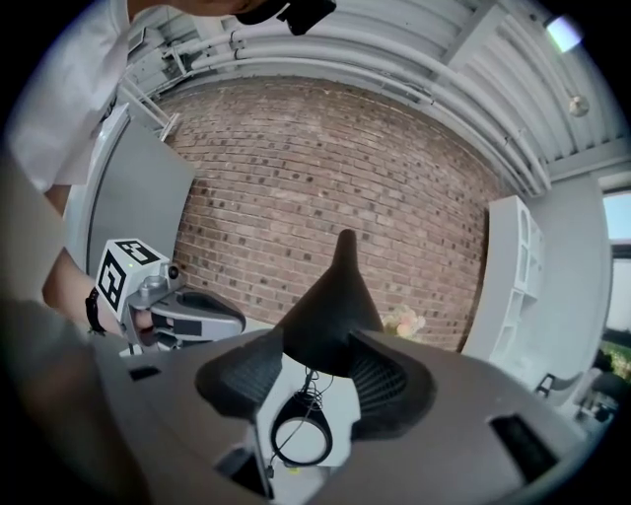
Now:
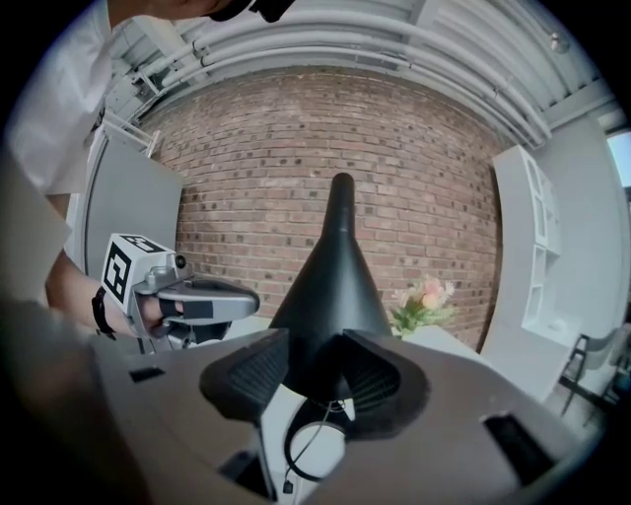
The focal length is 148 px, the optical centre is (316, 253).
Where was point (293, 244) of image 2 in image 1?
[292, 255]
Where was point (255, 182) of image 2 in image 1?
[266, 191]
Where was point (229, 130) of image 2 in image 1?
[248, 132]
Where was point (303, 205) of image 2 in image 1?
[307, 221]
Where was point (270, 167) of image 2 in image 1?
[283, 178]
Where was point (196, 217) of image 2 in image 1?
[202, 211]
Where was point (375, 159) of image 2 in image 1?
[380, 190]
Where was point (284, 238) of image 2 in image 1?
[284, 248]
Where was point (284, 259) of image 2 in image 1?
[281, 269]
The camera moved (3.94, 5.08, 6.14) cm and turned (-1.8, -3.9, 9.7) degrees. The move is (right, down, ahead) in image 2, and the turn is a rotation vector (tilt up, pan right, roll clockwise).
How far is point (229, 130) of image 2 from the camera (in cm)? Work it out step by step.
In image 1: (248, 132)
Lens distortion: too large to triangulate
Depth ≈ 70.0 cm
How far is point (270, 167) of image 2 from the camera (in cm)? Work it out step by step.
In image 1: (283, 178)
Lens distortion: too large to triangulate
Depth ≈ 70.1 cm
